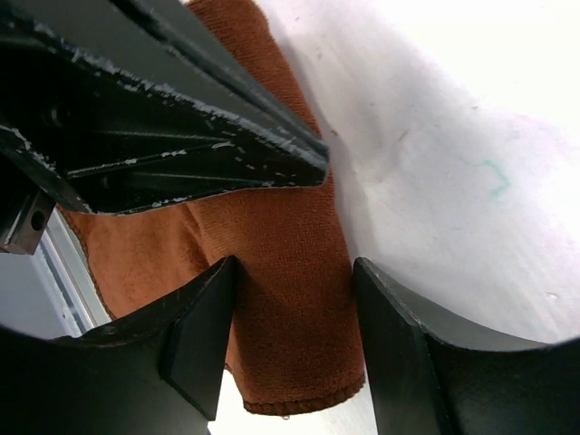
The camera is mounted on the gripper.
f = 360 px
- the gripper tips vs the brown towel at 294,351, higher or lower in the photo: higher
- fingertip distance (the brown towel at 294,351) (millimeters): 34
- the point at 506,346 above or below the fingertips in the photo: below
